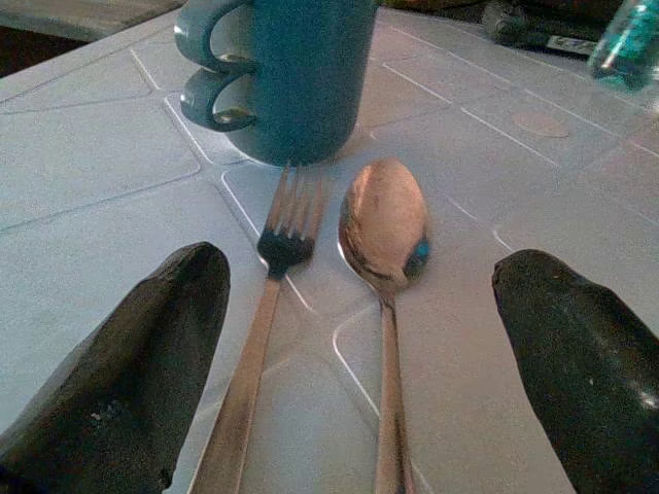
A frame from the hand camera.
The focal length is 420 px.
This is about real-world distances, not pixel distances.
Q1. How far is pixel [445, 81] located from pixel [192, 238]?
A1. Approx. 27.8cm.

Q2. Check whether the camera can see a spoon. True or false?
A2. True.

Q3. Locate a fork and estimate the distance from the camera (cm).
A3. [273, 298], 14.8cm

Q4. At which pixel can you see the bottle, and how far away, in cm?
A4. [623, 42], 38.6cm

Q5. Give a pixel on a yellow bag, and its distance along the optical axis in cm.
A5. Yellow bag not visible.

